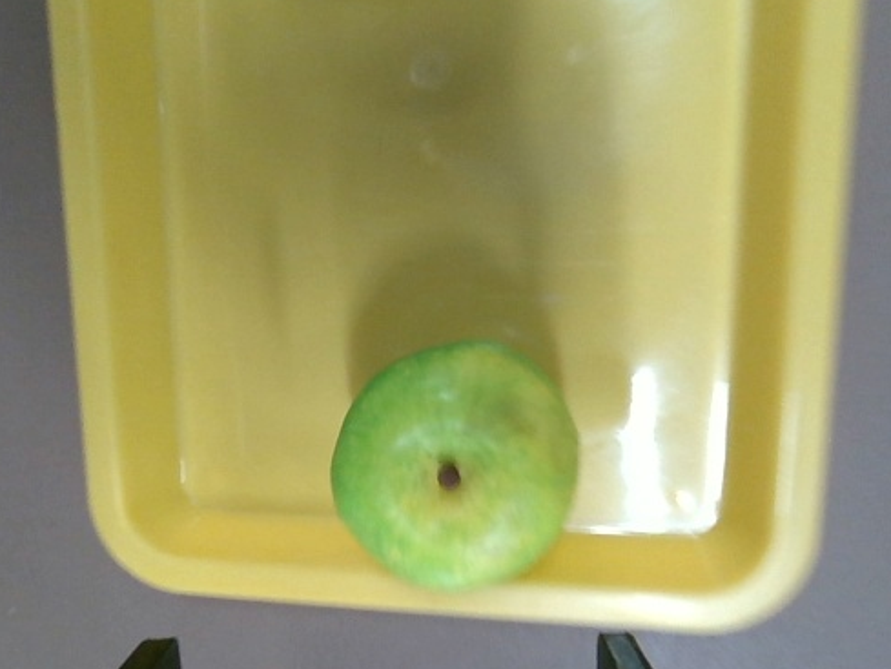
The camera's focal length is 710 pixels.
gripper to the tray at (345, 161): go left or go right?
left

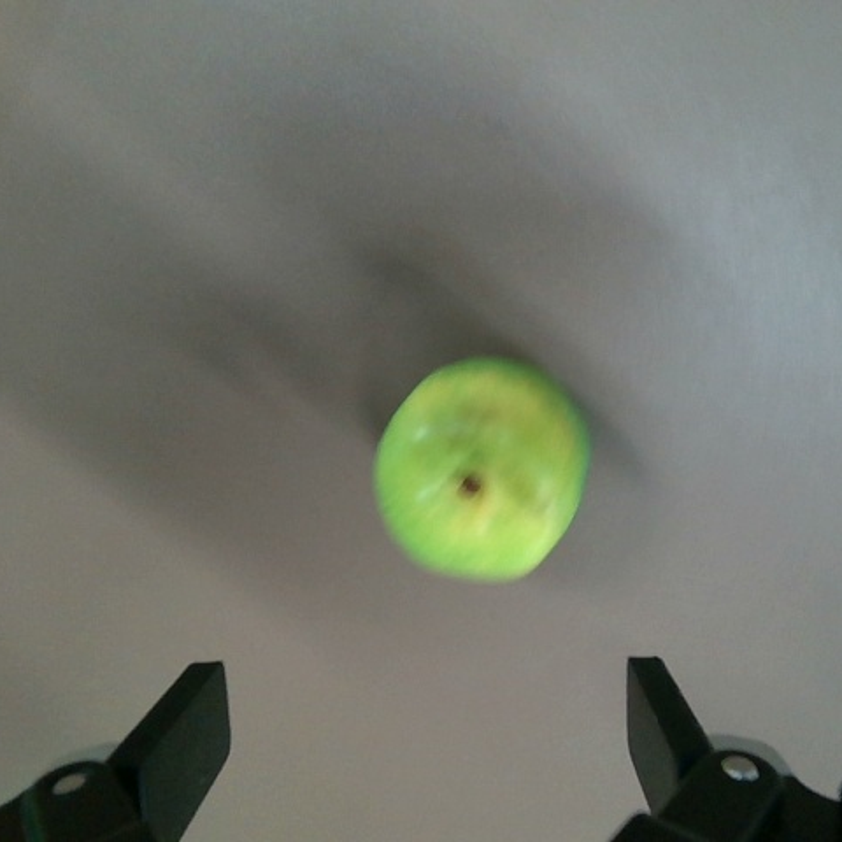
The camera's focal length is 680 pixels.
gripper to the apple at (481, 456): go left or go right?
right

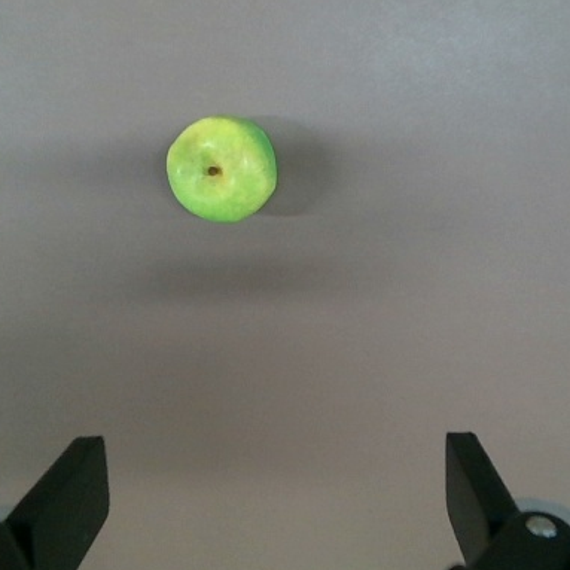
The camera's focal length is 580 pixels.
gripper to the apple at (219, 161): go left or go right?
left

